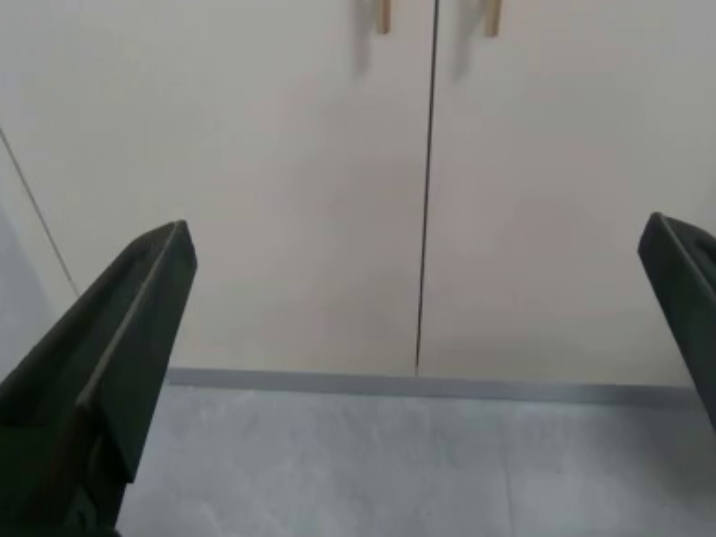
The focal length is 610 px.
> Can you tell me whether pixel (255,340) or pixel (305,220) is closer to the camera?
Pixel (305,220)
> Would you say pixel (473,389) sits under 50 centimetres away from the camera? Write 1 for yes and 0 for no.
0
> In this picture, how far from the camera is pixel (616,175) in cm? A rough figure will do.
58 centimetres
